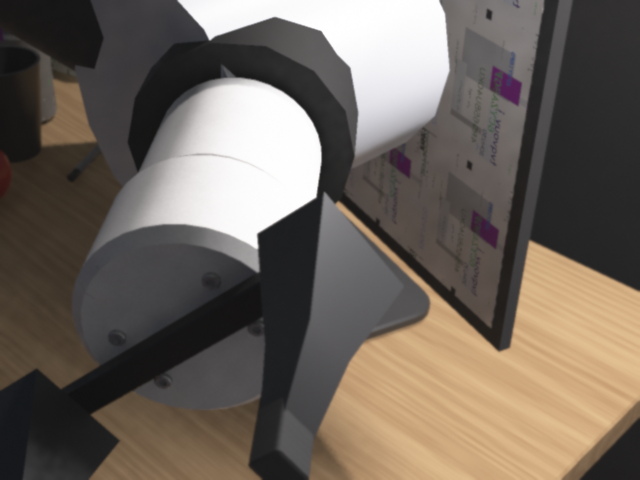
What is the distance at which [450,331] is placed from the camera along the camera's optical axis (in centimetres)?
73.8

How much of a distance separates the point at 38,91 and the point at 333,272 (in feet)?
2.545

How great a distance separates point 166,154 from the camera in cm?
28.4

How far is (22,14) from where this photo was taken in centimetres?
38.0

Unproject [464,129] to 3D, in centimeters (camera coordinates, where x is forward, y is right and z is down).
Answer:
(50.8, 7.7, -5.9)

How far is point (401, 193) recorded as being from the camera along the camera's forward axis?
0.584 m

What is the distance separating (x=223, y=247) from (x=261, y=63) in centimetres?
10.2

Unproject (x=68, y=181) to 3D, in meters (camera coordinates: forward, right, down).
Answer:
(0.914, -0.242, -0.056)

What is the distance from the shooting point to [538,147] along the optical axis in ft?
1.519

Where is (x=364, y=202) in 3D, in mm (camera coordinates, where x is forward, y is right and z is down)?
(630, 30, -25)

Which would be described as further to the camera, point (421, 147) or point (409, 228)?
point (409, 228)

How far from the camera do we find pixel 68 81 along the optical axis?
43.47 inches

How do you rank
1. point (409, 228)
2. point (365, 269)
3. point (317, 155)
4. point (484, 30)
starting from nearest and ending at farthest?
1. point (365, 269)
2. point (317, 155)
3. point (484, 30)
4. point (409, 228)

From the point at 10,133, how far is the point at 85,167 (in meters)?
0.078

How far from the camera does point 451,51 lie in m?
0.501

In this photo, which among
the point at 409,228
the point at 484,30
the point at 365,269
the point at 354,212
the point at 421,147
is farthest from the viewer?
the point at 354,212

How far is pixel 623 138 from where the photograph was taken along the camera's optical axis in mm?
1057

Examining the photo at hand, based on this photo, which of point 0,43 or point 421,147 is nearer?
point 421,147

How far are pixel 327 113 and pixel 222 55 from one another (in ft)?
0.135

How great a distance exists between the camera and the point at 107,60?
14.69 inches

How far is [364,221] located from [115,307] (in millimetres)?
396

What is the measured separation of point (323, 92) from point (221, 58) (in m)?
0.036
